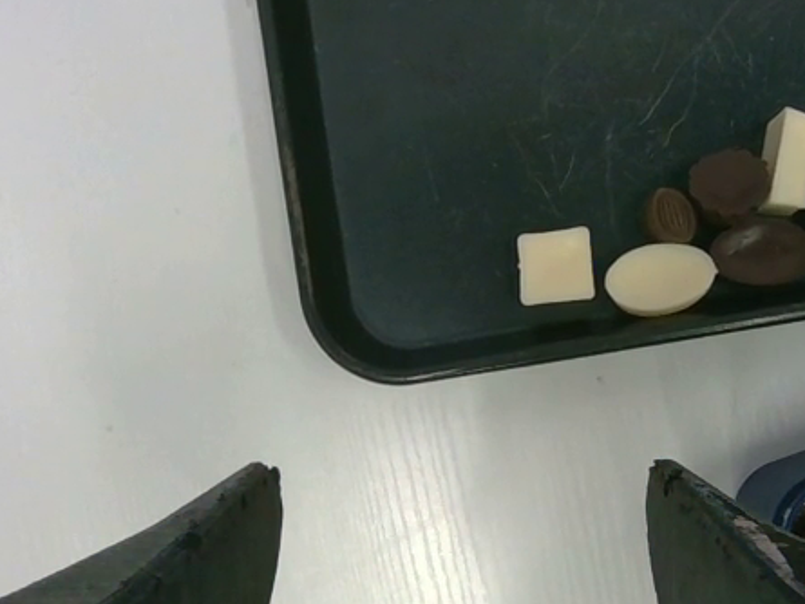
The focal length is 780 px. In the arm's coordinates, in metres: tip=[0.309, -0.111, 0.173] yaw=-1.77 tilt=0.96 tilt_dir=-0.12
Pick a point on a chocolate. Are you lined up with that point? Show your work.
Chocolate: at (766, 250)
Where the gripper would land if lowered straight down: (514, 453)
Error right in the picture ≈ 0.094 m
Error up in the picture ≈ 0.073 m
Picture right, in the arm's axes = (cos(yaw), sin(yaw)) = (cos(-1.77), sin(-1.77)) = (-0.198, -0.980)
Picture up, in the arm's axes = (-sin(yaw), cos(yaw)) = (0.980, -0.198)
Move = error right · picture right + error up · picture up = 0.094 · (-0.198, -0.980) + 0.073 · (0.980, -0.198) = (0.053, -0.107) m
New position = tip + move = (0.309, -0.111) + (0.053, -0.107) = (0.362, -0.218) m
Length of the move = √(0.053² + (-0.107)²) = 0.119 m
Lined up (within 0.02 m)? 0.119 ≥ 0.02, so no
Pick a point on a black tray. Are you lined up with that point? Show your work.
Black tray: at (514, 78)
Where the gripper would land if lowered straight down: (514, 453)
Error right in the picture ≈ 0.003 m
Error up in the picture ≈ 0.151 m
Picture right, in the arm's axes = (cos(yaw), sin(yaw)) = (cos(-1.77), sin(-1.77)) = (-0.198, -0.980)
Picture up, in the arm's axes = (-sin(yaw), cos(yaw)) = (0.980, -0.198)
Move = error right · picture right + error up · picture up = 0.003 · (-0.198, -0.980) + 0.151 · (0.980, -0.198) = (0.147, -0.033) m
New position = tip + move = (0.309, -0.111) + (0.147, -0.033) = (0.456, -0.144) m
Length of the move = √(0.147² + (-0.033)²) = 0.151 m
Lined up (within 0.02 m)? 0.151 ≥ 0.02, so no
